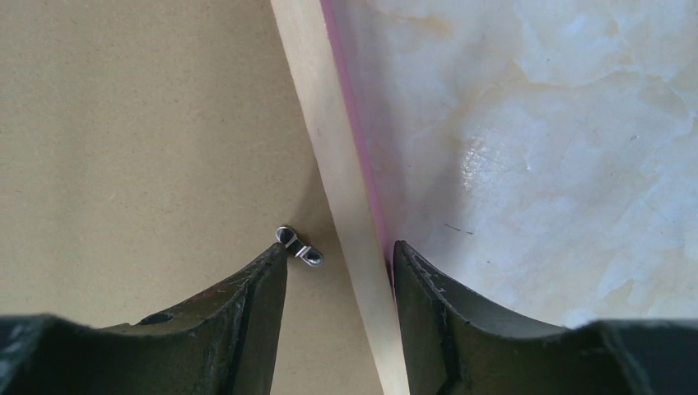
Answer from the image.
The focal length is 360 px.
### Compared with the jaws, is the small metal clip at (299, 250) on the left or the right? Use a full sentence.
To reach the small metal clip at (299, 250), the hand has to go left.

